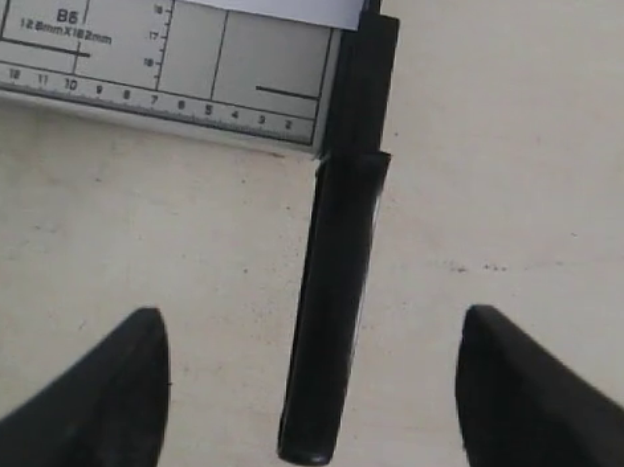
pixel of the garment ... no garment in this image
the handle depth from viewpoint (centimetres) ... 19.4
